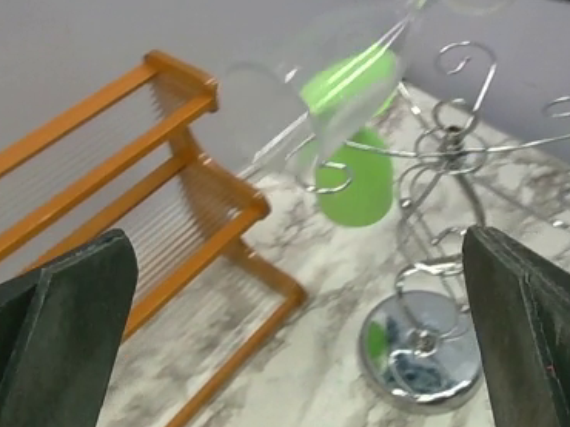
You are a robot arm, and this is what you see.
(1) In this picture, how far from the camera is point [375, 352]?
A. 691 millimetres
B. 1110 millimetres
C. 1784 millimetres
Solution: A
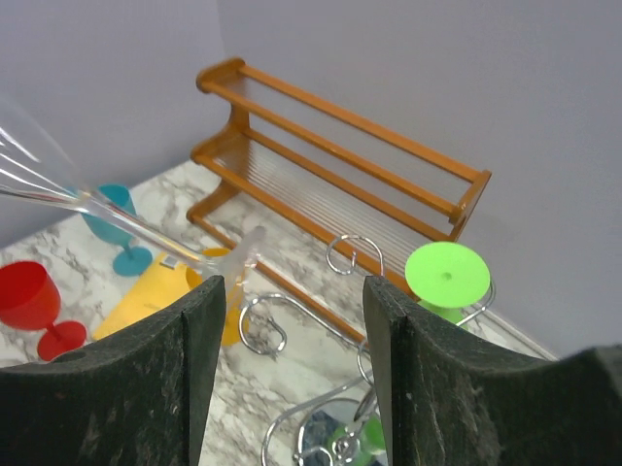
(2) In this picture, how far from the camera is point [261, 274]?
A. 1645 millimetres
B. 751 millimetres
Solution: B
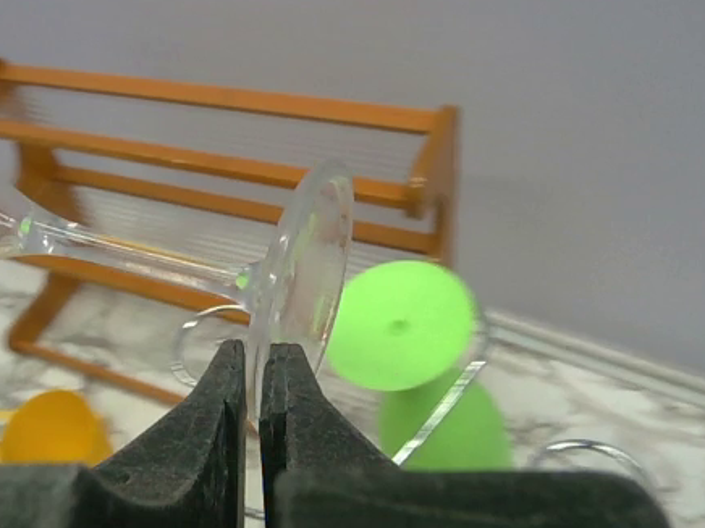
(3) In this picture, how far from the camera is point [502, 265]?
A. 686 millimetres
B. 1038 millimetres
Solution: A
